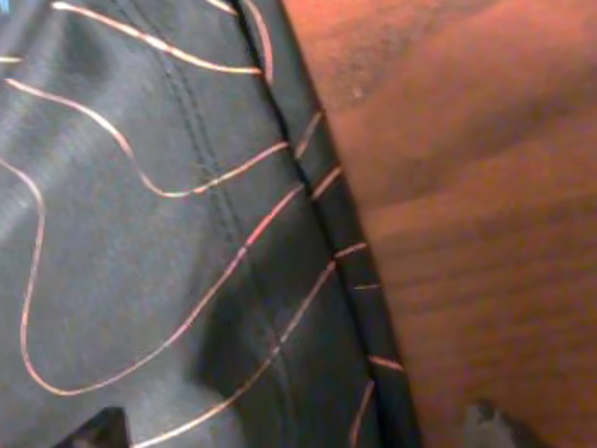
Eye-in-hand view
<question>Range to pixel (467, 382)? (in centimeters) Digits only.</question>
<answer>9.6</answer>
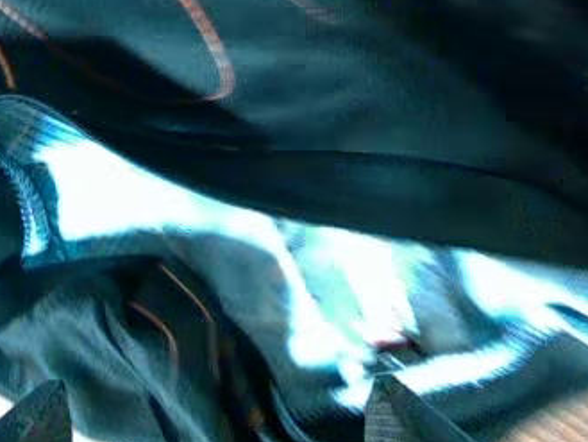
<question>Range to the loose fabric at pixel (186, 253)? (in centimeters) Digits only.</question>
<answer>16.2</answer>
